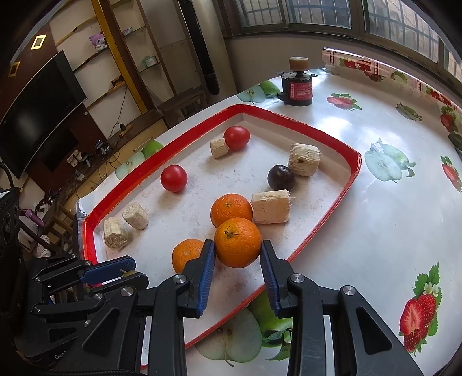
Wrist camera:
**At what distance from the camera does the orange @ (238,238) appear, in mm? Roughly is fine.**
about 110 mm

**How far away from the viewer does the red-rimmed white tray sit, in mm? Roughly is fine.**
about 185 mm

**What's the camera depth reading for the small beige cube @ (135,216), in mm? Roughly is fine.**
about 167 mm

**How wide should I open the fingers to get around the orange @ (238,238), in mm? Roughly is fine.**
about 31 mm

